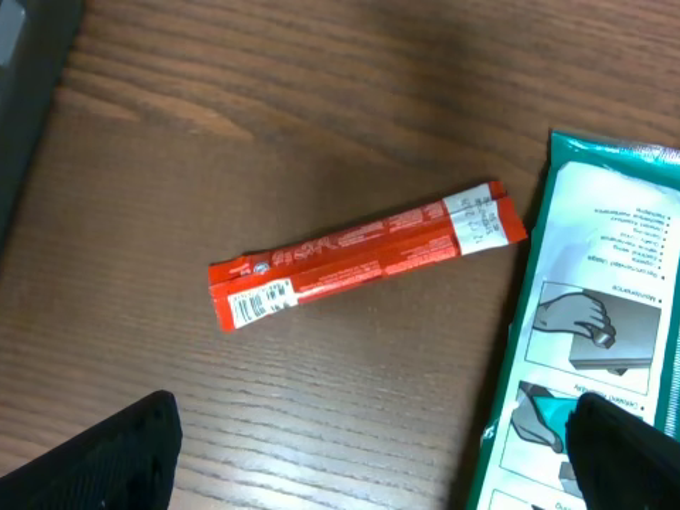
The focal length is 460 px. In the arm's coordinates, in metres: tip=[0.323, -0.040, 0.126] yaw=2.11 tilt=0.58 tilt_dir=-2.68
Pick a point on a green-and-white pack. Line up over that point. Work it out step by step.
Green-and-white pack: at (667, 316)
Where the gripper would land: (353, 356)
Offset right in the picture ≈ 0.135 m
Offset up in the picture ≈ 0.022 m
Picture right, in the arm's axes = (cos(yaw), sin(yaw)) = (cos(2.11), sin(2.11)) = (-0.513, 0.858)
Picture up, in the arm's axes = (-sin(yaw), cos(yaw)) = (-0.858, -0.513)
Move = offset right × picture right + offset up × picture up = 0.135 × (-0.513, 0.858) + 0.022 × (-0.858, -0.513) = (-0.088, 0.105) m
Goal = tip + move = (0.323, -0.040) + (-0.088, 0.105) = (0.235, 0.065) m
Distance to move = √((-0.088)² + 0.105²) = 0.137 m
Already lined up (within 0.02 m)? 0.137 ≥ 0.02, so no
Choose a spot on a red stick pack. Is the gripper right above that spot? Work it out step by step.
Red stick pack: at (264, 282)
Where the gripper would land: (353, 356)
Offset right in the picture ≈ -0.045 m
Offset up in the picture ≈ 0.036 m
Picture right, in the arm's axes = (cos(yaw), sin(yaw)) = (cos(2.11), sin(2.11)) = (-0.513, 0.858)
Picture up, in the arm's axes = (-sin(yaw), cos(yaw)) = (-0.858, -0.513)
Move = offset right × picture right + offset up × picture up = -0.045 × (-0.513, 0.858) + 0.036 × (-0.858, -0.513) = (-0.008, -0.057) m
Goal = tip + move = (0.323, -0.040) + (-0.008, -0.057) = (0.315, -0.097) m
Distance to move = √((-0.008)² + (-0.057)²) = 0.058 m
Lined up (within 0.02 m)? 0.058 ≥ 0.02, so no
